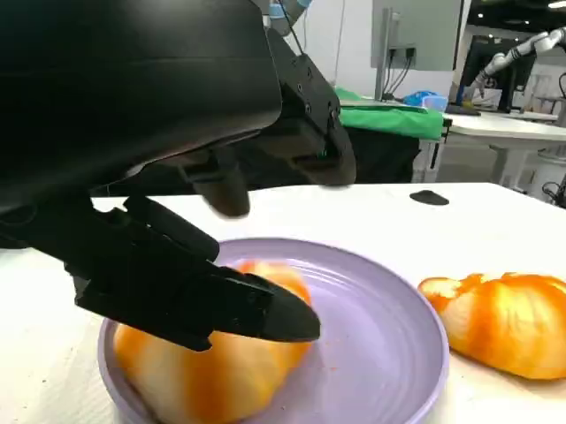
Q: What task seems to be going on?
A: The gripper seems to be picking up or placing a bread-like item on the plate.
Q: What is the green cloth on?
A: A table in the background
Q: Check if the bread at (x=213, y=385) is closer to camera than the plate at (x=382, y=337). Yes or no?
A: yes
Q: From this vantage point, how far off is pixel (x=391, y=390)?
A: around 187 mm
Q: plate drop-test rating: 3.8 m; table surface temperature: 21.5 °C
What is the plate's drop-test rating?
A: The plate's drop-test rating is 3.8 m.
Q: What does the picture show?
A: A black robotic gripper reaches over a purple plate on a white table, with orange-brown, bread-like items on and beside the plate.
